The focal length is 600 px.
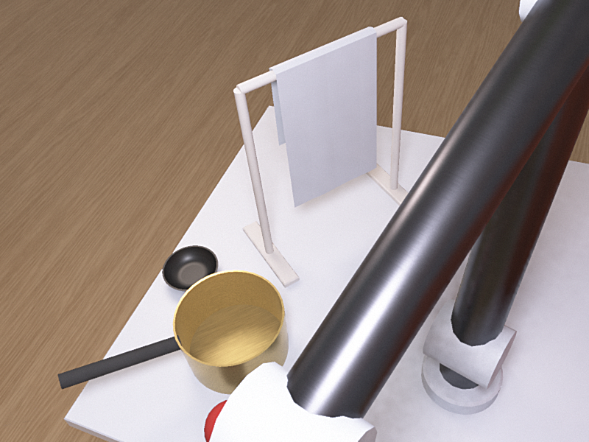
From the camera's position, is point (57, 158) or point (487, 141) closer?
point (487, 141)

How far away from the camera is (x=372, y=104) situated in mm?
960

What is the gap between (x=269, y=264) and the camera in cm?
106.8

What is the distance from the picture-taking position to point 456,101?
2620mm

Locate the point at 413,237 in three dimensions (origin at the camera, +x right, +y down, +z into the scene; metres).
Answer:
(0.091, 0.013, 0.457)

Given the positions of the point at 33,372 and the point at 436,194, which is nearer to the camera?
the point at 436,194

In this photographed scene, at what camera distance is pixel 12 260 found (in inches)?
87.93

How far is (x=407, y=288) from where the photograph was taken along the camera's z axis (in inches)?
17.61

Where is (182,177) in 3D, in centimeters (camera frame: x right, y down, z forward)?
(-45.7, -17.7, 245.0)

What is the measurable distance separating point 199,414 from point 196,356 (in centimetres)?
9.7

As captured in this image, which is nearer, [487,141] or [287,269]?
[487,141]

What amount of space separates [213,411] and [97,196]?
1.77 meters

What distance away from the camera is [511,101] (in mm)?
474

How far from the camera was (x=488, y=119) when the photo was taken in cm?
47.4

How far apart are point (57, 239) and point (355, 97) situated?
1704 mm

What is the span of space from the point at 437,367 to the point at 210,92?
2194 mm

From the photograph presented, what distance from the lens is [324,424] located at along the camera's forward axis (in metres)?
0.42
